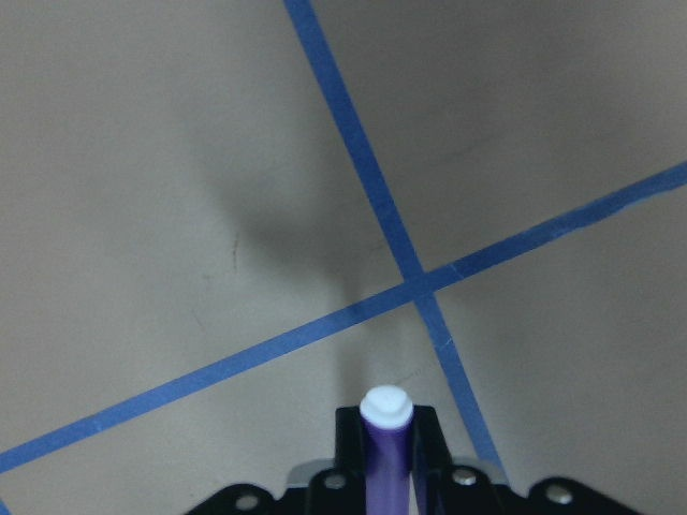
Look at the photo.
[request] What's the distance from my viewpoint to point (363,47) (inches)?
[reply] about 8.2 in
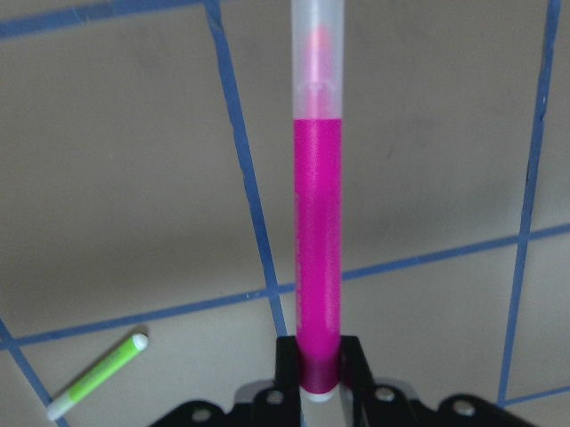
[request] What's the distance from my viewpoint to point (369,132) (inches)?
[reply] about 12.6 in
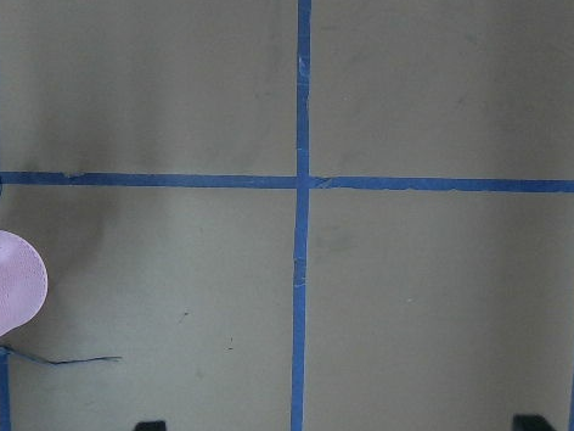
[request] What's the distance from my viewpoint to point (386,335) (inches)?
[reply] about 18.5 in
